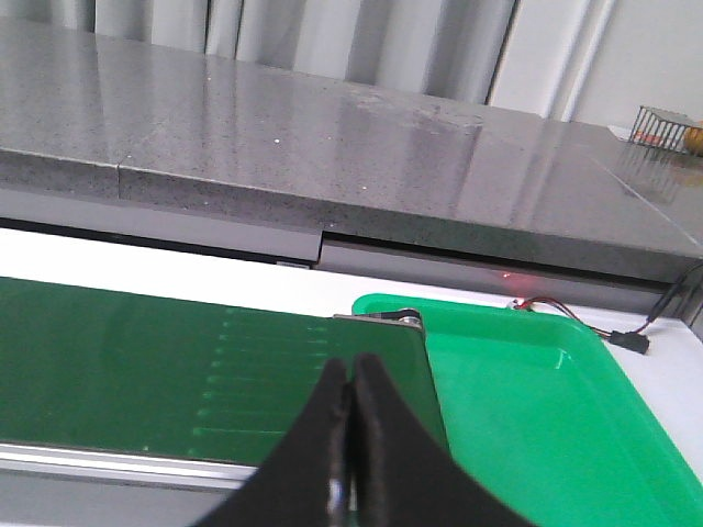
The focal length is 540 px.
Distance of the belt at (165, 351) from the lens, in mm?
I'd estimate 373 millimetres.
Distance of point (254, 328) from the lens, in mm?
I'd estimate 411 millimetres.
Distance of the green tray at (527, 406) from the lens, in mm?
I'd estimate 495 millimetres.
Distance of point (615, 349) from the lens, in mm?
I'd estimate 601 millimetres.
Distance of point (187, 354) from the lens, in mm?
I'd estimate 375 millimetres.
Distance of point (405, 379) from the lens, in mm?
I'd estimate 395 millimetres.
